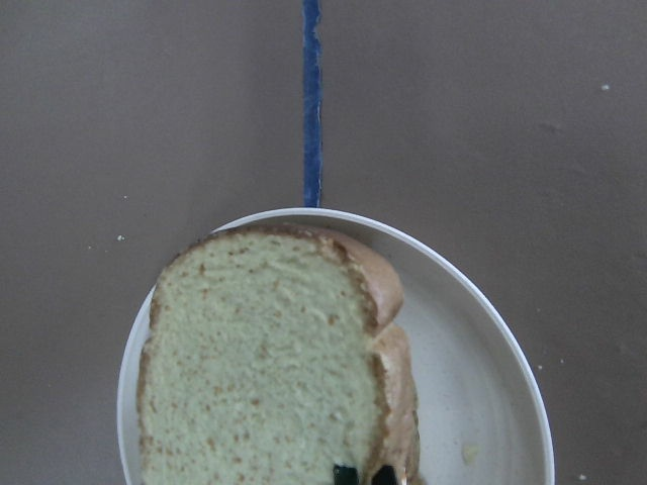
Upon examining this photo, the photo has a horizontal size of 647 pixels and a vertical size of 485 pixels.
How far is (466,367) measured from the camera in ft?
0.66

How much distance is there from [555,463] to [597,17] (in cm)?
18.5

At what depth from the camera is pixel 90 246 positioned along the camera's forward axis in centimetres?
28.5

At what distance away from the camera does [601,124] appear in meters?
0.19

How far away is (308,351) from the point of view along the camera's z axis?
0.15 m

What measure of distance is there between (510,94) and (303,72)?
9.9 cm

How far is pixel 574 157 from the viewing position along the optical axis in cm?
19.2

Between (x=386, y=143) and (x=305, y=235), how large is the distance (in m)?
0.09

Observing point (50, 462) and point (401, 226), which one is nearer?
point (401, 226)

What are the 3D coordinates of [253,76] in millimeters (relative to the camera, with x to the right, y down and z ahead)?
(-37, -87, 246)

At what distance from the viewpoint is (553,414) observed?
194 mm

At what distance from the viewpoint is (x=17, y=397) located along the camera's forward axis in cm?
30.8

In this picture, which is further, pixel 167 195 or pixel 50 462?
pixel 50 462

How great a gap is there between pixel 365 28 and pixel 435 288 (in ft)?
0.42

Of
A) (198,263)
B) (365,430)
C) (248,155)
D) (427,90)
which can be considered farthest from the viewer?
(248,155)

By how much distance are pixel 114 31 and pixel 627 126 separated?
0.903ft

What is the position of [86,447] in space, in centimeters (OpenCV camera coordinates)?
(-14.6, 12.7, 28.6)

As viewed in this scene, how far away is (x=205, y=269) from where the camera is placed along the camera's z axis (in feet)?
0.53

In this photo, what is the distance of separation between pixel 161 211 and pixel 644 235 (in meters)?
0.23

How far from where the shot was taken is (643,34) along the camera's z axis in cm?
18.4

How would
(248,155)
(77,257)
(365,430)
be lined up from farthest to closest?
(77,257) → (248,155) → (365,430)

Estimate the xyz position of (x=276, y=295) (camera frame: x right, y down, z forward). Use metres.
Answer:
(-0.015, 0.018, 0.152)

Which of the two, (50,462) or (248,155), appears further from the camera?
(50,462)
